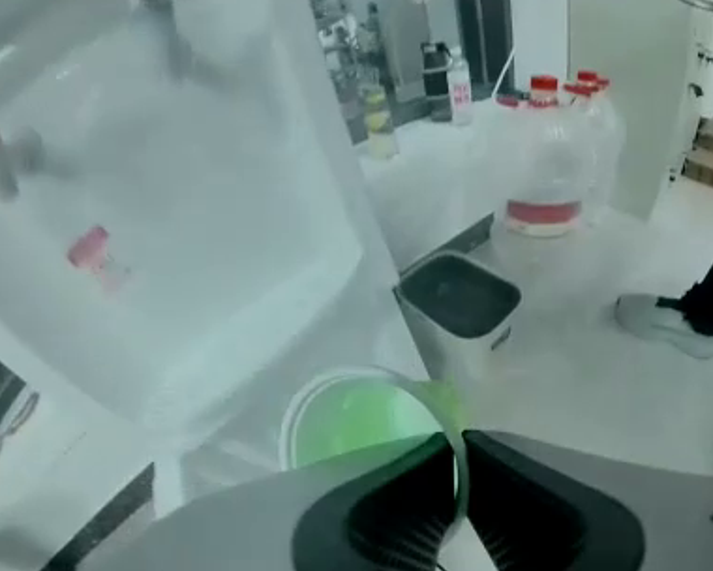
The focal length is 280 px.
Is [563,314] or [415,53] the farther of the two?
[415,53]

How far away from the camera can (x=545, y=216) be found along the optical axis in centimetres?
56.5

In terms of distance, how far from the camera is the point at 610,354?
1.545ft

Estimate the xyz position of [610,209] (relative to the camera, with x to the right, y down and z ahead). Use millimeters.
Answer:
(958, -324, 793)

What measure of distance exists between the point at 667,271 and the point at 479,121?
2.550 ft

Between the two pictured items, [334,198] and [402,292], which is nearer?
[334,198]

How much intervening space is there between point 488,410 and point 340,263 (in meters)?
0.469

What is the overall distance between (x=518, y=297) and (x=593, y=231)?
0.602 meters

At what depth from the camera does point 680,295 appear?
0.469 meters

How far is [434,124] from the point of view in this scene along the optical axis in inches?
31.78

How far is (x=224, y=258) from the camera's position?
0.749 ft

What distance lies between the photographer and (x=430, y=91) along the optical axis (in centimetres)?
75.8

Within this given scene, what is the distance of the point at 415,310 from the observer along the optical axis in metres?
0.527

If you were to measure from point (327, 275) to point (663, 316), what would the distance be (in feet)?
2.387

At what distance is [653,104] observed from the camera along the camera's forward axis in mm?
485

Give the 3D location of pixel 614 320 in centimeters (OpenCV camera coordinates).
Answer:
(64.4, 8.6, 51.9)

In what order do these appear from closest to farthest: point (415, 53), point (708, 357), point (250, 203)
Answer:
point (250, 203) < point (708, 357) < point (415, 53)

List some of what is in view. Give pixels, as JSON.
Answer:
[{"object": "green cup", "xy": [357, 421]}]
